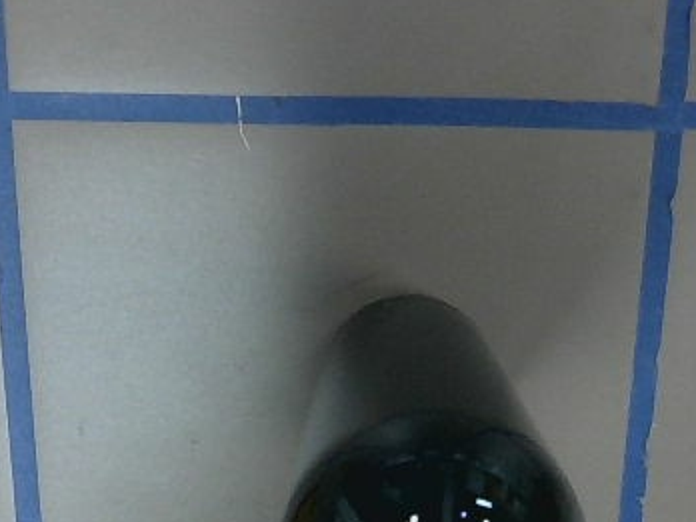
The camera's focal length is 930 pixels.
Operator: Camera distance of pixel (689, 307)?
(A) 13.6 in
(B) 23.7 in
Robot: A
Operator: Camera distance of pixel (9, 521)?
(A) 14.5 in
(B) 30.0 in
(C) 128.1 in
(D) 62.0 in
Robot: A
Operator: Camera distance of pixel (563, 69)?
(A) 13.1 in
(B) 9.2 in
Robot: A
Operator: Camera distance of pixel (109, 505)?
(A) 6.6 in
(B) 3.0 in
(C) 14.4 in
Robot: C
